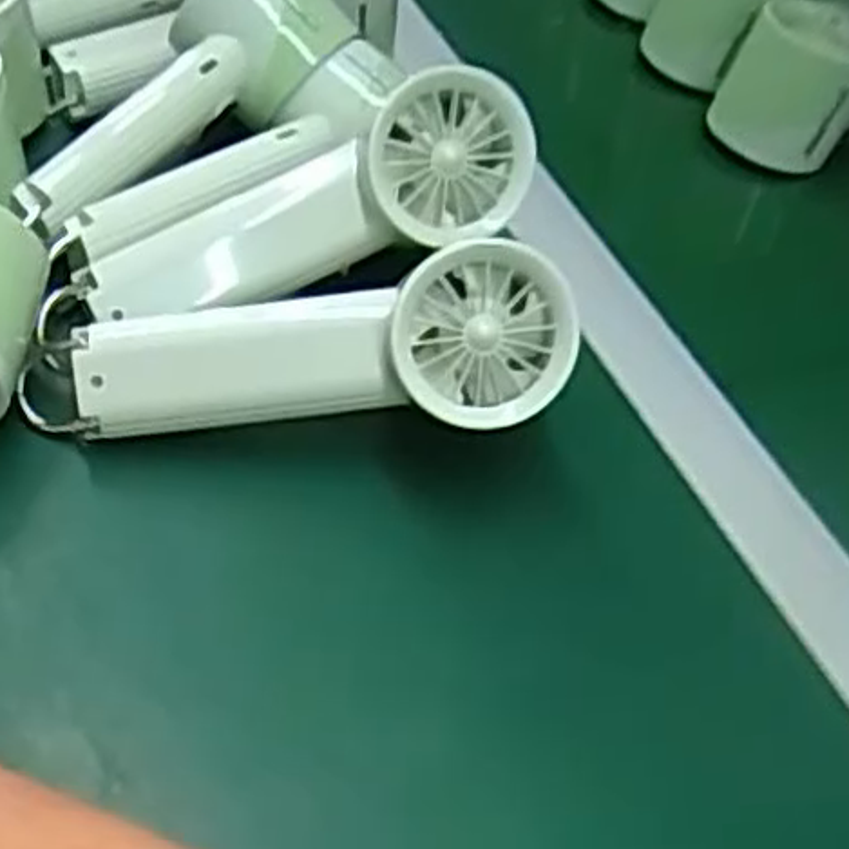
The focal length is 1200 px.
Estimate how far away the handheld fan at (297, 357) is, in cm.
41.8
